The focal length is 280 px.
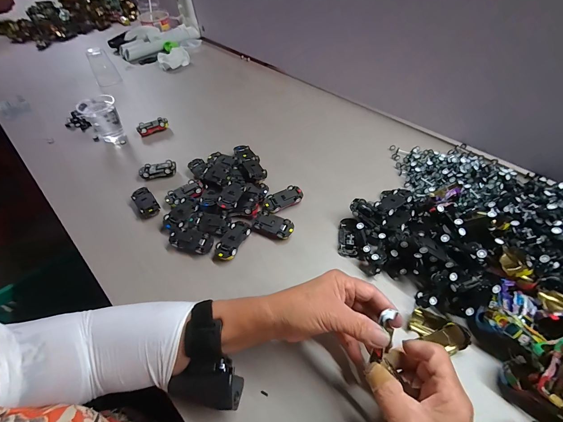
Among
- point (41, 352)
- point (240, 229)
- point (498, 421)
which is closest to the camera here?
point (41, 352)

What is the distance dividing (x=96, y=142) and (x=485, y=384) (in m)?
0.757

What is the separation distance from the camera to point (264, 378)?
301 millimetres

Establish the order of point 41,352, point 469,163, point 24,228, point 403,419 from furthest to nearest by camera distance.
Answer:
point 24,228 → point 469,163 → point 41,352 → point 403,419

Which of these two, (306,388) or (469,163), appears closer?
(306,388)

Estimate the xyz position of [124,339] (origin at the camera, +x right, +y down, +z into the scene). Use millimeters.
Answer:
(-159, 131, 281)

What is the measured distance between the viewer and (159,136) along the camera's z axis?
59.5 cm

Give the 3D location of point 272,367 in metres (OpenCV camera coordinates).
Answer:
(-0.009, 0.177, 0.307)

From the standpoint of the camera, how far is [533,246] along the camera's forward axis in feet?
1.176

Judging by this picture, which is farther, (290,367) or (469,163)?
(469,163)

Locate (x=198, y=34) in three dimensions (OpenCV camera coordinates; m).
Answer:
(-0.258, -0.550, 0.879)

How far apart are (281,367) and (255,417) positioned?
52 mm

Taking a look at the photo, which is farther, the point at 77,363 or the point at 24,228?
the point at 24,228

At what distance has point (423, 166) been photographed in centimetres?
48.2

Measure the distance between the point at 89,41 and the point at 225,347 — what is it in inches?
42.64

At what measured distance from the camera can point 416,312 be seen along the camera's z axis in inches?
12.93

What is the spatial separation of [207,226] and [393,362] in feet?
0.980

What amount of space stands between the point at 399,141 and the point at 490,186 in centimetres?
22.5

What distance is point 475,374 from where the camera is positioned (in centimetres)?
29.8

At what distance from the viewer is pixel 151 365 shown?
10.77 inches

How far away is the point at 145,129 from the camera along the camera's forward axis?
23.06 inches

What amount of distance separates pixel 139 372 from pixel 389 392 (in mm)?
237

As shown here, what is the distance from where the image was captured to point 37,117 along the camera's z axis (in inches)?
26.35
